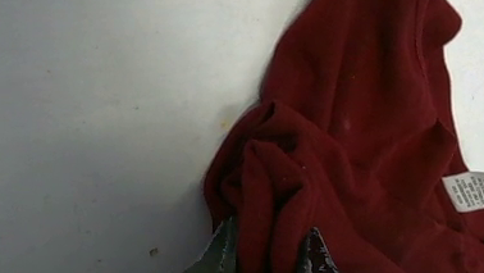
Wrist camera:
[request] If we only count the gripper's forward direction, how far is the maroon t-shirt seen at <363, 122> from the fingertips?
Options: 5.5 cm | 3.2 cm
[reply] 5.5 cm
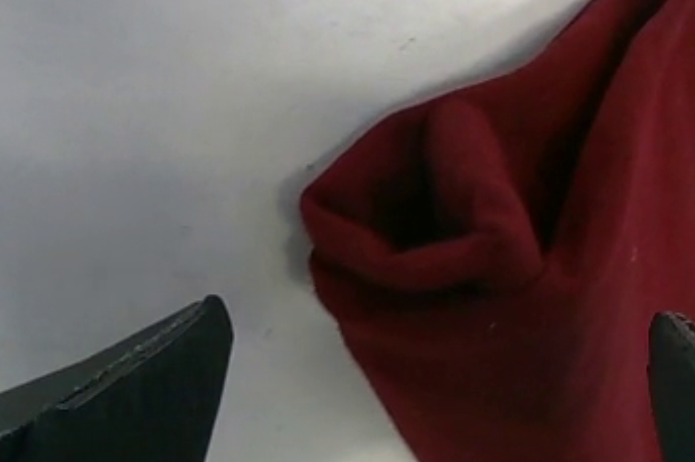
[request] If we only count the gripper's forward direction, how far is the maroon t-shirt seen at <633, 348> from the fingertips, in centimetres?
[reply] 1.8 cm
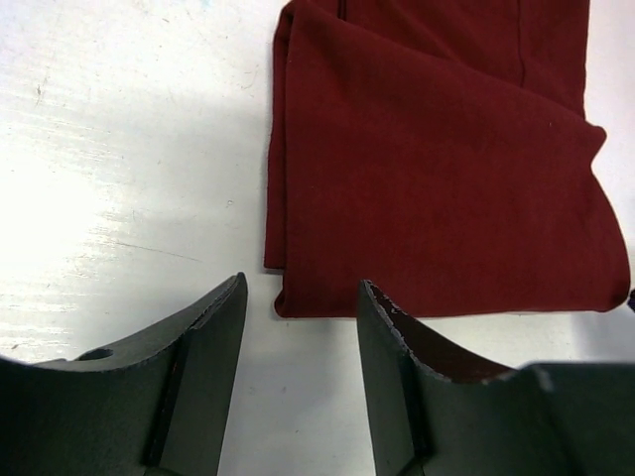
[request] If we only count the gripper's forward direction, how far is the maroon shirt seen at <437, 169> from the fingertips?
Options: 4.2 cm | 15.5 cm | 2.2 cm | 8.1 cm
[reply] 8.1 cm
